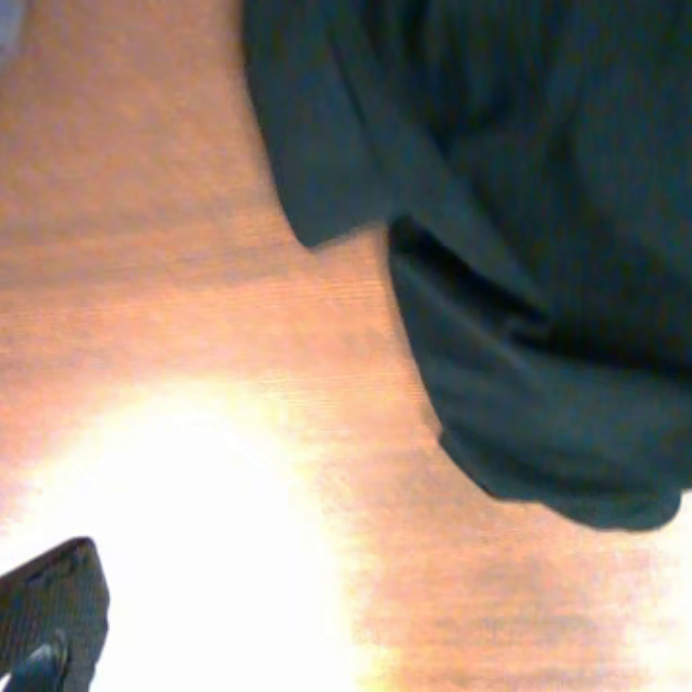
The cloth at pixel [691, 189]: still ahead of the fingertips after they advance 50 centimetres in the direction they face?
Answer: No.
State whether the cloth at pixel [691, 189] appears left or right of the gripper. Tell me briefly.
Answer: Horizontally, the cloth at pixel [691, 189] is offset from the gripper to the right.
